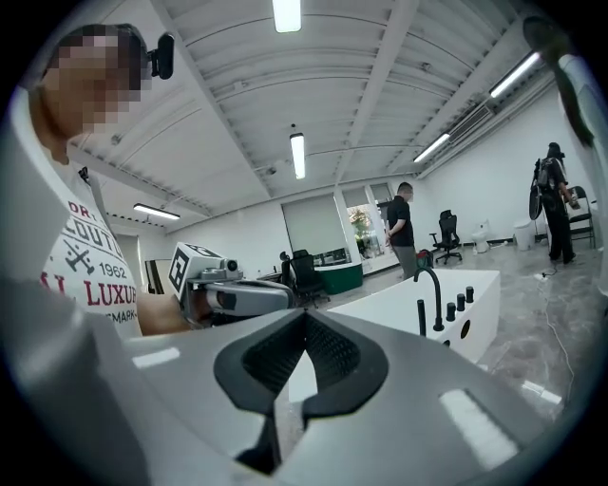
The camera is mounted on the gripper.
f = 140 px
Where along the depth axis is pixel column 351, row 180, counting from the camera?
Maybe 3.66m.
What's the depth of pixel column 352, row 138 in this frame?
Estimated at 2.10m.
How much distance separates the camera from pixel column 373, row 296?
1.08m.
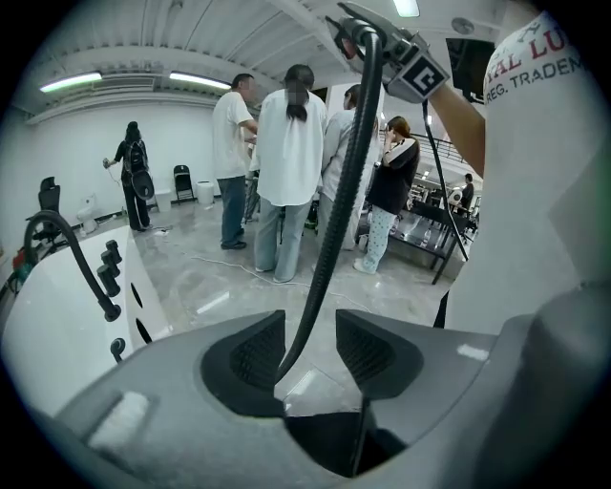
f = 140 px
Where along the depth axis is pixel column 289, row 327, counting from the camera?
Maybe 0.84m.
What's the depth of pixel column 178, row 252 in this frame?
Estimated at 1.27m.
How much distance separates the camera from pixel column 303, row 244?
1.88m.
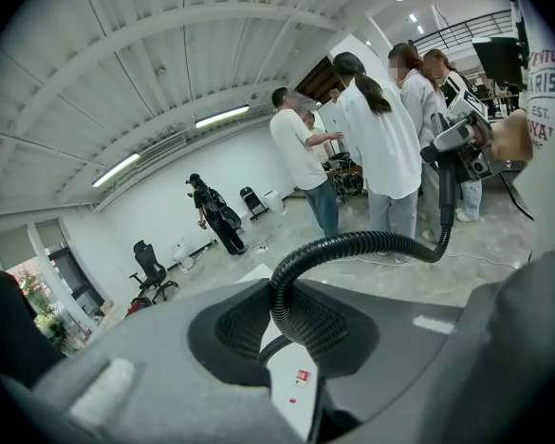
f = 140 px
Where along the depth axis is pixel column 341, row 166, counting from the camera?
Maybe 1.65m.
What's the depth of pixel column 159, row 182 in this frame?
Estimated at 2.81m.
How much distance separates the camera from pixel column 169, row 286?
2.52m.
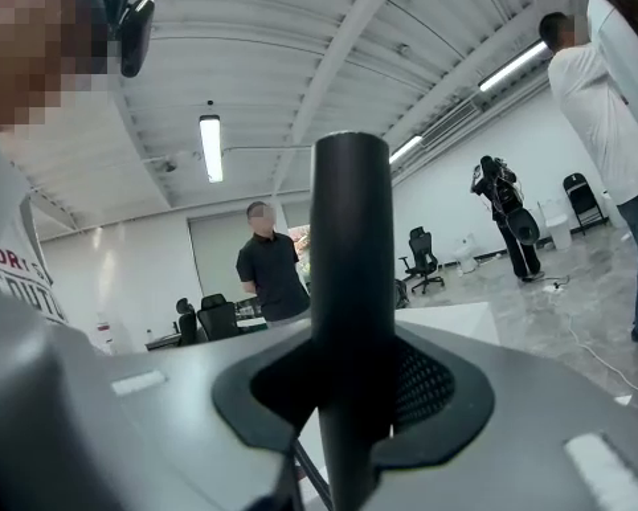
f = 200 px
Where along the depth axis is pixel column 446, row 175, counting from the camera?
Maybe 3.28m.
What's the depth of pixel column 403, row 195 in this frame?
Estimated at 4.42m.
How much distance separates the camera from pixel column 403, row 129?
2.58m.
